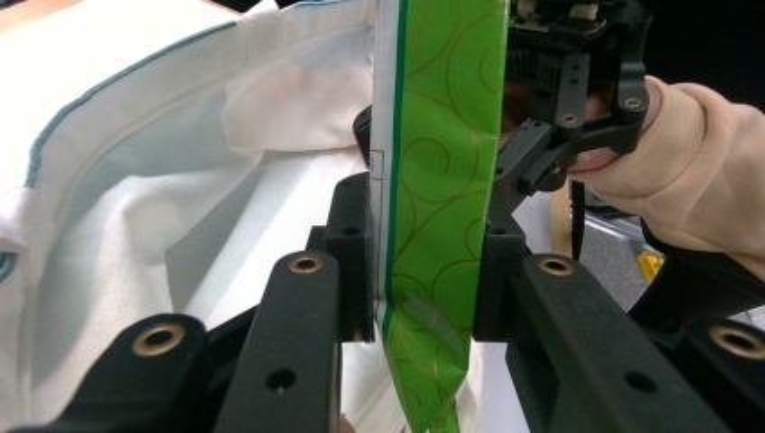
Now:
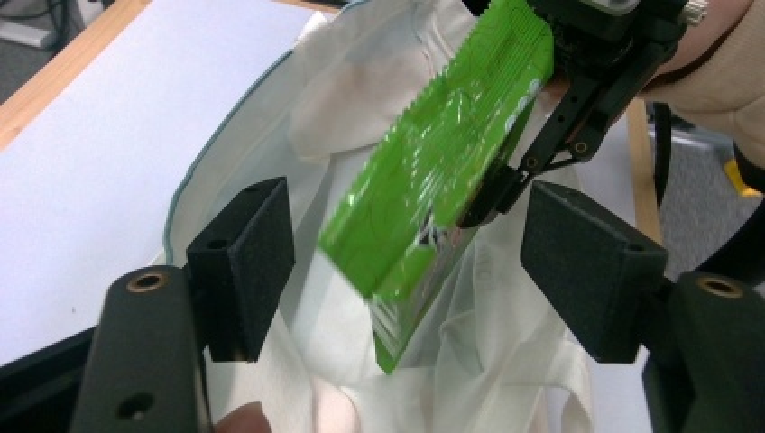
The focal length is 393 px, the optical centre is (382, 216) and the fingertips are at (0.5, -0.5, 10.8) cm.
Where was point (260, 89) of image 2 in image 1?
[193, 46]
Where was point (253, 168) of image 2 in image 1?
[171, 133]
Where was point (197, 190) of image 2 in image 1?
[94, 120]
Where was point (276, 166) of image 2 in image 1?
[200, 145]
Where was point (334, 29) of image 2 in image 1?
[283, 19]
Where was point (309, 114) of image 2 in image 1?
[246, 101]
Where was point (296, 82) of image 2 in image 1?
[236, 57]
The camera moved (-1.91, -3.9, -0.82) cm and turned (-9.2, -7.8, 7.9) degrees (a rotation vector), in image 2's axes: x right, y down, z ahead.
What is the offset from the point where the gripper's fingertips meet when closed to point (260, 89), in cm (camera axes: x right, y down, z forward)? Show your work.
Match in image 1: (193, 46)
Lens distortion: small
Without the rotation = (193, 46) rotated by (9.2, 7.8, -7.9) degrees = (217, 4)
Shift in y = 4 - 89 = -85 px
Pixels from centre = 4 - 216 = -212 px
Depth = (focal length * move down - pixels from centre * move ahead) / shift = (393 * (-3.9) - (-212) * (-0.82)) / (-85) = (-1532.7 - 173.84) / (-85) = -1706.54 / (-85) = 20.1 cm
Right of the camera = (x - centre x) * depth / focal length = (260 - 382) * 20.1 / 393 = -6.2 cm
Down from the camera = (y - centre y) * depth / focal length = (89 - 216) * 20.1 / 393 = -6.5 cm
Offset = (right, down, depth) - fingertips = (-6.2, -6.5, 20.1) - (0.5, -0.5, 10.8) = (-6.7, -6.0, 9.3) cm
Between the fingers? no
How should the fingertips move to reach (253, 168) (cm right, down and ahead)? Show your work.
Match in image 1: (171, 133)
Lens distortion: small
Without the rotation = (171, 133) rotated by (9.2, 7.8, -7.9) degrees = (215, 98)
Shift in y = 98 - 168 = -70 px
Pixels from centre = 98 - 216 = -118 px
Depth = (focal length * move down - pixels from centre * move ahead) / shift = (393 * (-3.9) - (-118) * (-0.82)) / (-70) = (-1532.7 - 96.76) / (-70) = -1629.46 / (-70) = 23.3 cm
Right of the camera = (x - centre x) * depth / focal length = (253 - 382) * 23.3 / 393 = -7.6 cm
Down from the camera = (y - centre y) * depth / focal length = (168 - 216) * 23.3 / 393 = -2.8 cm
Offset = (right, down, depth) - fingertips = (-7.6, -2.8, 23.3) - (0.5, -0.5, 10.8) = (-8.1, -2.3, 12.5) cm
Between the fingers? no
